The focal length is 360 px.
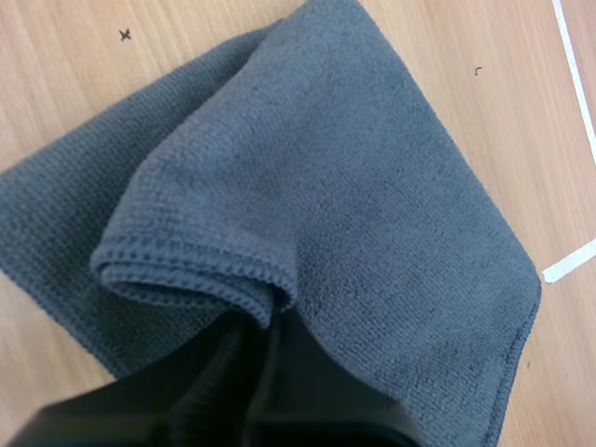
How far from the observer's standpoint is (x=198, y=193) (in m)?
0.097

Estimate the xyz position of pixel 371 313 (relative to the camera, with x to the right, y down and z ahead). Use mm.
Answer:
(27, 37, 146)

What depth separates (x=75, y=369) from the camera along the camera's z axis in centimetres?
12.4

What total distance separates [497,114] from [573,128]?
0.319 feet

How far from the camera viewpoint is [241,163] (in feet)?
0.362

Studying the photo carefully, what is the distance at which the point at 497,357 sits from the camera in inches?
6.69

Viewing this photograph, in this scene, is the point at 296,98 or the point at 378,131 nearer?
the point at 296,98

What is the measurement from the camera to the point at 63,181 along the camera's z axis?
0.350ft

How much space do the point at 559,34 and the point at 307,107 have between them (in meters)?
0.287

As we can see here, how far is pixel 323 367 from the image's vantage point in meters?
0.072

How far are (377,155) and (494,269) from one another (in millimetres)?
90

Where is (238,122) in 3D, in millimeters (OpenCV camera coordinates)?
(-20, -30, 110)

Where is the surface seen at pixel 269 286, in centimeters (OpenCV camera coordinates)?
(-1.0, 1.9, 10.6)

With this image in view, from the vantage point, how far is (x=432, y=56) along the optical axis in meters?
0.222

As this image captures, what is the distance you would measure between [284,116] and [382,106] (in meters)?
0.060

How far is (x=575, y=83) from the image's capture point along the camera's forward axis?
0.300 metres

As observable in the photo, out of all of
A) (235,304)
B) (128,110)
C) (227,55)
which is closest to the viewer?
(235,304)

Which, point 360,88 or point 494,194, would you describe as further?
point 494,194

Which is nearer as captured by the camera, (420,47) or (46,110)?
(46,110)

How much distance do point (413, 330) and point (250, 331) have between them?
8.6 cm

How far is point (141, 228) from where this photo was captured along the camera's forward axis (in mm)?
85

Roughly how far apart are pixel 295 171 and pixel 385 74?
7.3 centimetres

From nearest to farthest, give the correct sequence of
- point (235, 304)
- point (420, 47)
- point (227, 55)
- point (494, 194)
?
point (235, 304) < point (227, 55) < point (420, 47) < point (494, 194)
